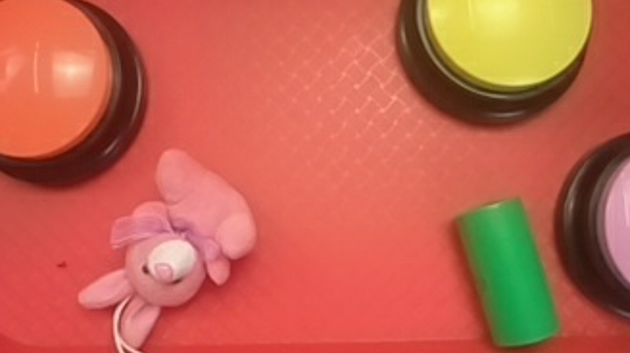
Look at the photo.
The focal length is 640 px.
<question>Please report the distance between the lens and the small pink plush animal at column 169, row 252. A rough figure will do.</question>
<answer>26 cm</answer>
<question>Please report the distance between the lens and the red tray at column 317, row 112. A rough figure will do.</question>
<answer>30 cm</answer>
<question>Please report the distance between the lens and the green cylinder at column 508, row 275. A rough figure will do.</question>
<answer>28 cm</answer>
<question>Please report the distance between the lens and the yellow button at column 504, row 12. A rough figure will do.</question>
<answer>27 cm</answer>
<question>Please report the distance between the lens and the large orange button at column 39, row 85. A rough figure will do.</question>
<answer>26 cm</answer>
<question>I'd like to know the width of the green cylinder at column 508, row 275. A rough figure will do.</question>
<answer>3 cm</answer>
